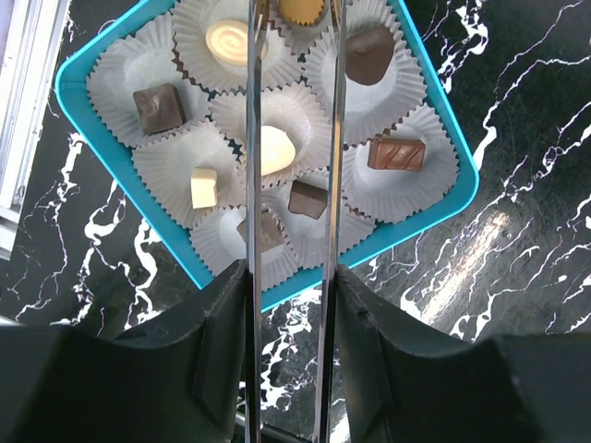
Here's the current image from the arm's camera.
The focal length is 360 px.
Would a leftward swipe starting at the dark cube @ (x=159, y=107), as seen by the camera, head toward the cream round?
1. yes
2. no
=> 2.
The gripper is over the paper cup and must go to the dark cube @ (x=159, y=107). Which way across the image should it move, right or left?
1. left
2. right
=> 1.
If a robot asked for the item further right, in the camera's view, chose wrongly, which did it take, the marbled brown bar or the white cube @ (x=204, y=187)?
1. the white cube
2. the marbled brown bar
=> 1.
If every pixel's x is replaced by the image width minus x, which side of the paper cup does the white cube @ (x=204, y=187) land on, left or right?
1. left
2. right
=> 2.
